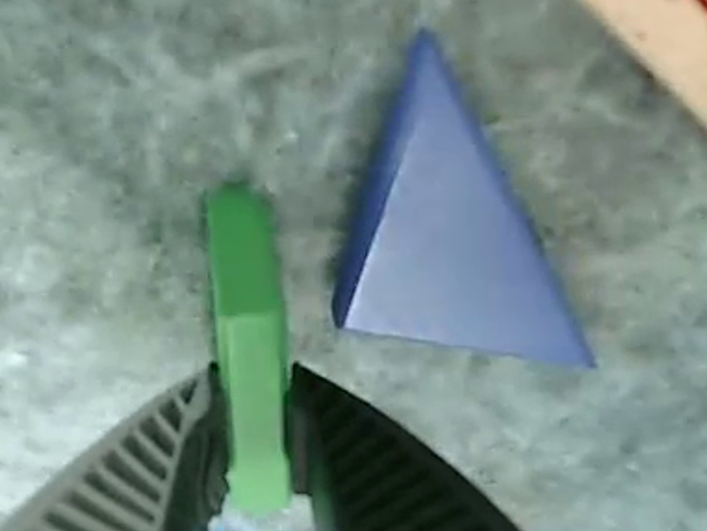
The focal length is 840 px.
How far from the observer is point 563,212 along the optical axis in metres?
0.146

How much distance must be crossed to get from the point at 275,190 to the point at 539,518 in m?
0.099

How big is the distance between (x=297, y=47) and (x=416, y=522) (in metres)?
0.069

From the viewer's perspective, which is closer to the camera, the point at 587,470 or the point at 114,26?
the point at 114,26

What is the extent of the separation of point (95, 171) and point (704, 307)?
4.33 inches

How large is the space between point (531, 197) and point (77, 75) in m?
0.076

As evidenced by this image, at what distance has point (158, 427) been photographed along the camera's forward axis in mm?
112

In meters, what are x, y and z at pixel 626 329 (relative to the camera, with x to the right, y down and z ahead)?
(0.050, 0.012, 0.159)

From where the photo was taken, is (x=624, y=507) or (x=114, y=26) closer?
(x=114, y=26)

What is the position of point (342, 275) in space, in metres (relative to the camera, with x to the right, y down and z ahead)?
(-0.002, 0.002, 0.145)

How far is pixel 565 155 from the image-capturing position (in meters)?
0.141

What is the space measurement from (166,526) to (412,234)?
0.203ft

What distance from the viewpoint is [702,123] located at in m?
0.139

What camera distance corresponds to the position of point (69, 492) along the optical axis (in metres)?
0.097

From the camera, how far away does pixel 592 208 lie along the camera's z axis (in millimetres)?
146

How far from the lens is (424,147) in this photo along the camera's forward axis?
5.06 inches

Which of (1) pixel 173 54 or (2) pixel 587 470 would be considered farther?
(2) pixel 587 470

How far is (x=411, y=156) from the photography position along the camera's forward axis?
0.129m

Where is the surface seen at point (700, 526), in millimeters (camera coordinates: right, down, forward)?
(78, 59, 196)

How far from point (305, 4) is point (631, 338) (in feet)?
0.286

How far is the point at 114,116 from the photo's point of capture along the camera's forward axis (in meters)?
0.128
